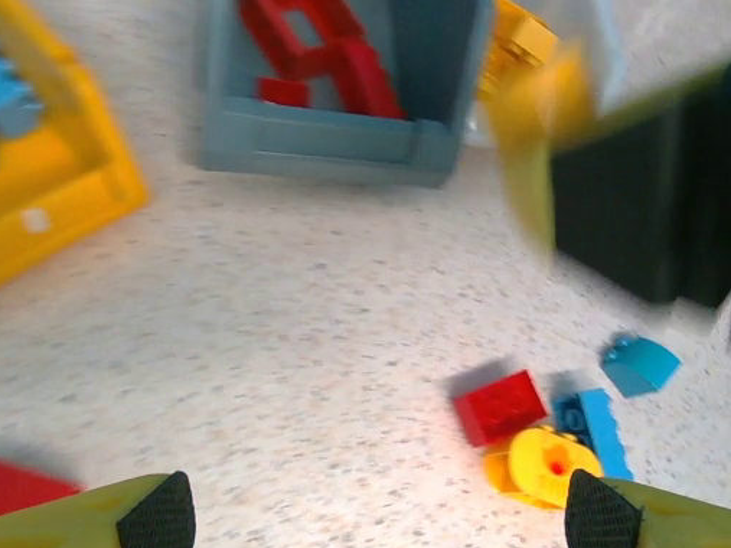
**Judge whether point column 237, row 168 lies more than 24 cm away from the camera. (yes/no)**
yes

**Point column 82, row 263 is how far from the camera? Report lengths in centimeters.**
approximately 30.8 cm

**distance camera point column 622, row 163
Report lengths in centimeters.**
approximately 14.2 cm

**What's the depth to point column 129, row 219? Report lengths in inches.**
approximately 12.8 in

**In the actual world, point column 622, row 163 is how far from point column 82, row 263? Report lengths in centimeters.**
approximately 27.6 cm

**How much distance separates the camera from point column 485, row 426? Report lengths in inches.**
approximately 12.8 in

